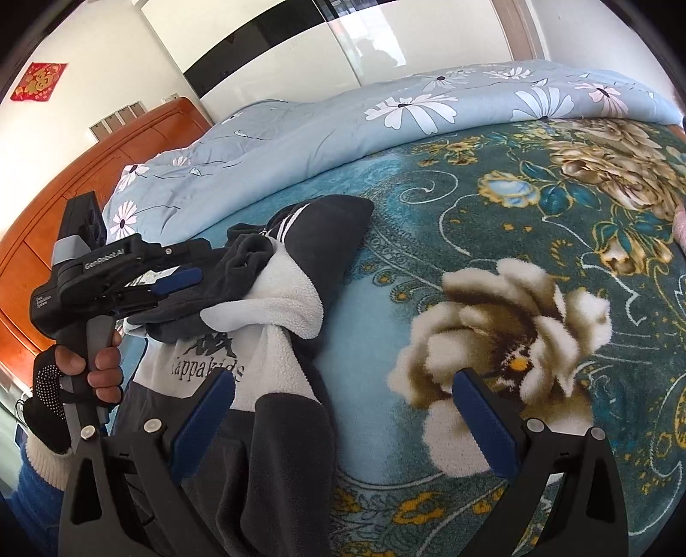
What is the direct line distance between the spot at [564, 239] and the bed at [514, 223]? I'd say 5.2 cm.
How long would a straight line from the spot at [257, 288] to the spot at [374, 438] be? I get 15.7 cm.
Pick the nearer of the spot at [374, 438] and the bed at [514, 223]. The spot at [374, 438] is closer.
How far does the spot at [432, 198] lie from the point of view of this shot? I'd say 27.8 cm.
